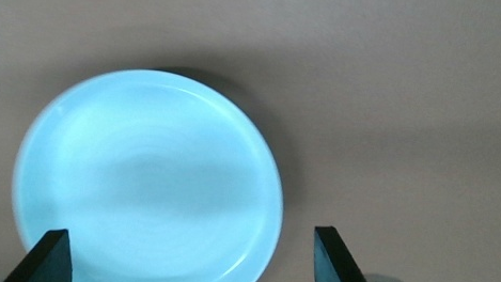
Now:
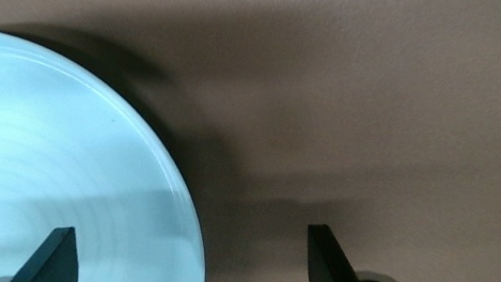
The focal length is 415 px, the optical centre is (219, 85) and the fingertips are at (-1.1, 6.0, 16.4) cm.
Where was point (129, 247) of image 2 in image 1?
[231, 198]
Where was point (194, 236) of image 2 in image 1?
[275, 188]
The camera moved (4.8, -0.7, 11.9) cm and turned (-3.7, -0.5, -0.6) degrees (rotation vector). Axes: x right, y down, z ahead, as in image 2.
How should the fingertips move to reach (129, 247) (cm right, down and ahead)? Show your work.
In image 1: (231, 198)
Lens distortion: small
Without the rotation = (231, 198) rotated by (3.7, 0.5, 0.6) degrees = (233, 170)
Parallax in x = 233 - 129 = 104 px
Pixels from centre = 233 - 219 = 14 px
Depth = (focal length × move right - pixels from centre × move ahead) / parallax = (415 × 4.8 - 14 × 11.9) / 104 = (1992 - 166.6) / 104 = 1825.4 / 104 = 17.6 cm
Right of the camera = (x - centre x) × depth / focal length = (129 - 219) × 17.6 / 415 = -3.8 cm
Down from the camera = (y - centre y) × depth / focal length = (247 - 85) × 17.6 / 415 = 6.9 cm
Offset = (right, down, depth) - fingertips = (-3.8, 6.9, 17.6) - (-1.1, 6.0, 16.4) = (-2.7, 0.9, 1.2) cm
Would closing now pinch that exact spot? maybe
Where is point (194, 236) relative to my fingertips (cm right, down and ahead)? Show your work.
In image 1: (275, 188)
Lens distortion: small
Without the rotation = (275, 188) rotated by (3.7, 0.5, 0.6) degrees = (277, 161)
Parallax in x = 277 - 194 = 83 px
Pixels from centre = 277 - 219 = 58 px
Depth = (focal length × move right - pixels from centre × move ahead) / parallax = (415 × 4.8 - 58 × 11.9) / 83 = (1992 - 690.2) / 83 = 1301.8 / 83 = 15.7 cm
Right of the camera = (x - centre x) × depth / focal length = (194 - 219) × 15.7 / 415 = -0.9 cm
Down from the camera = (y - centre y) × depth / focal length = (236 - 85) × 15.7 / 415 = 5.7 cm
Offset = (right, down, depth) - fingertips = (-0.9, 5.7, 15.7) - (-1.1, 6.0, 16.4) = (0.2, -0.3, -0.7) cm
Would closing now pinch that exact spot? yes
